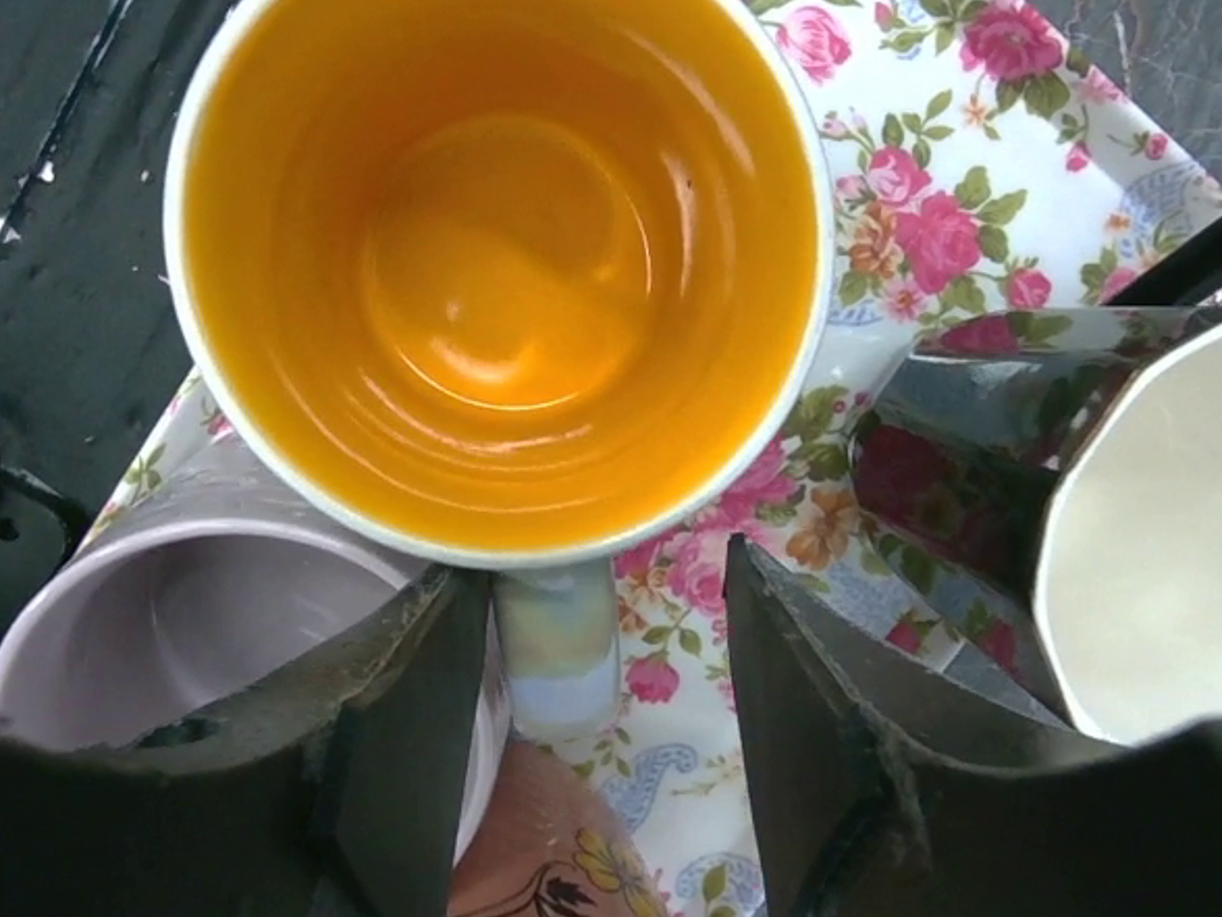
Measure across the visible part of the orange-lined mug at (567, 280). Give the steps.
Physical size ≈ 8.8 cm
Opposite edges: (223, 23), (774, 435)
Size in the image = √((774 − 223)² + (435 − 23)²) = 688 px
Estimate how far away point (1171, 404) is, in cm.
15.3
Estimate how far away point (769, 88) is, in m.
0.121
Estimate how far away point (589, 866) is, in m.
0.192
